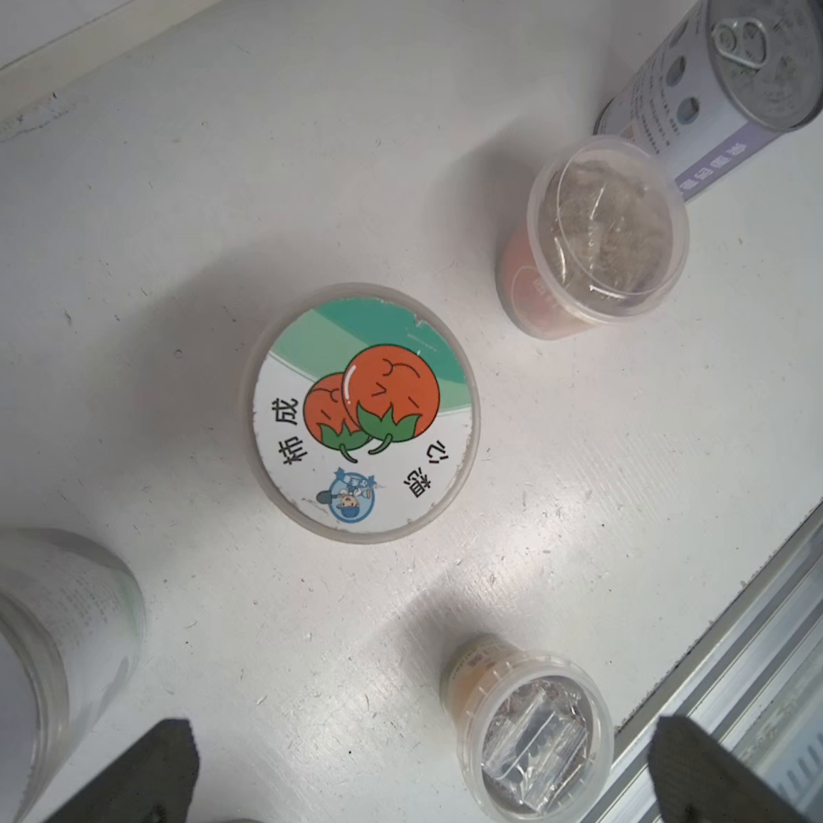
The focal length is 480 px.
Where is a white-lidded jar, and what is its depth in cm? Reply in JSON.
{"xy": [523, 702], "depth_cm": 20.7}
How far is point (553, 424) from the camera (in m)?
0.278
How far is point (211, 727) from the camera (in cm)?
22.8
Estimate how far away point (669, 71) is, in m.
0.233
